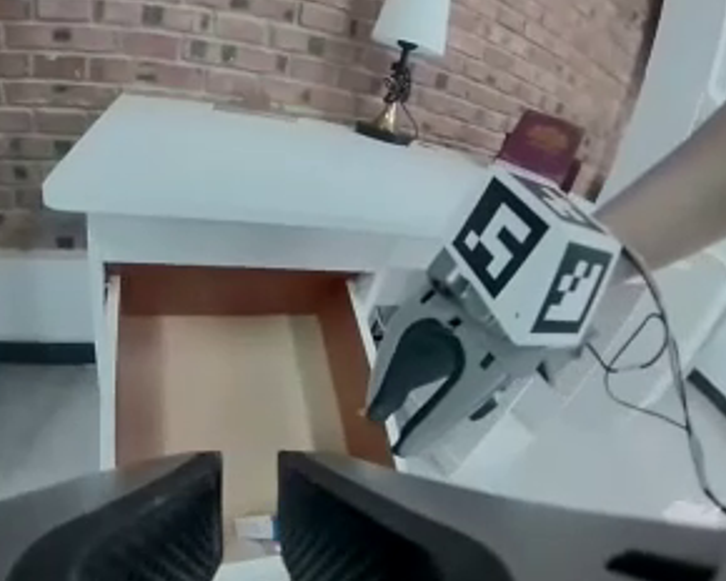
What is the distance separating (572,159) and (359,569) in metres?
1.000

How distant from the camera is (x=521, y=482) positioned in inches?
40.68

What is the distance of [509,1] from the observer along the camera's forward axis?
0.911 metres

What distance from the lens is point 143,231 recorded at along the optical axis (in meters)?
0.290

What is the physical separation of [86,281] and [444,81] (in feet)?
3.588

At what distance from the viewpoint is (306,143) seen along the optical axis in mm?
572

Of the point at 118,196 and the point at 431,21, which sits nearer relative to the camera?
the point at 118,196

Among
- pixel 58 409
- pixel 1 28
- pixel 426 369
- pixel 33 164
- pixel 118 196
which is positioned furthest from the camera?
pixel 58 409

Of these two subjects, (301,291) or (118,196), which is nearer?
(118,196)

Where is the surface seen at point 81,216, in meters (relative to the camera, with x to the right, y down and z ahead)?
(-0.645, -0.170, 0.697)

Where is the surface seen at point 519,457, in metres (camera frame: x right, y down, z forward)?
(0.475, 0.485, 1.097)

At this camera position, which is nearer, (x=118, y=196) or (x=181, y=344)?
(x=118, y=196)

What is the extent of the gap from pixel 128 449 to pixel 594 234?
0.451 m

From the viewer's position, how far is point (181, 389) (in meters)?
0.409

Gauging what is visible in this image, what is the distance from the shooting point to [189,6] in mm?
574

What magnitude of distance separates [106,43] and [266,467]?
810 mm

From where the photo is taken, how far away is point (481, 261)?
22.0cm

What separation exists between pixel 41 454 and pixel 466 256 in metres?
0.982

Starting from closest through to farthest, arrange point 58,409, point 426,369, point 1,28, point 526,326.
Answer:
1. point 526,326
2. point 426,369
3. point 1,28
4. point 58,409

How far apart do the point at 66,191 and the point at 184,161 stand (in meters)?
0.143

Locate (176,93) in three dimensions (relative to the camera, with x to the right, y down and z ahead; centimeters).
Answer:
(-37.6, -42.3, 66.3)

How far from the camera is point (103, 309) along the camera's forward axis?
1.030 feet

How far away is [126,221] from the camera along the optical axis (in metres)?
0.275
